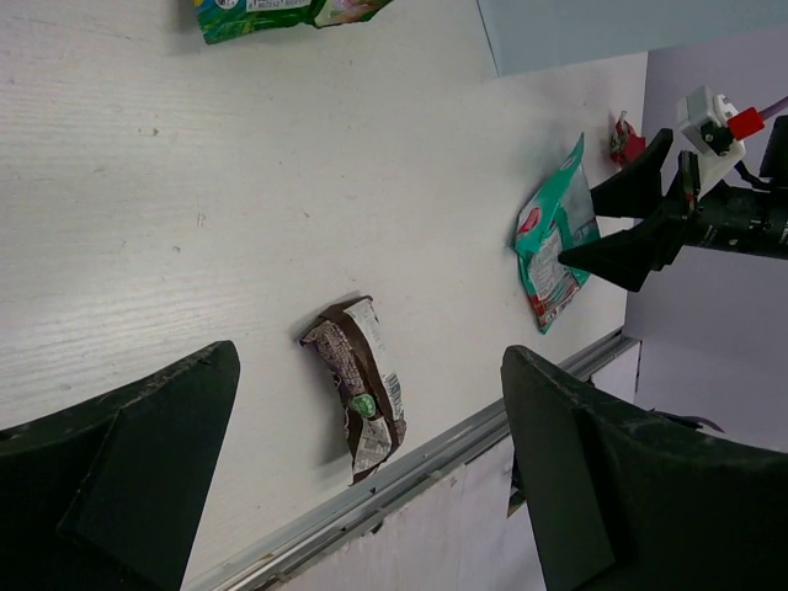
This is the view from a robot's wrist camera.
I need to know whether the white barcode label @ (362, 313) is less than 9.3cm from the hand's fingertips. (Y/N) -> N
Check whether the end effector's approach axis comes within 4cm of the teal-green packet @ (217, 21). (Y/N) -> N
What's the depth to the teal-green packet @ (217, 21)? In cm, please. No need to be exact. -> Approximately 21cm.
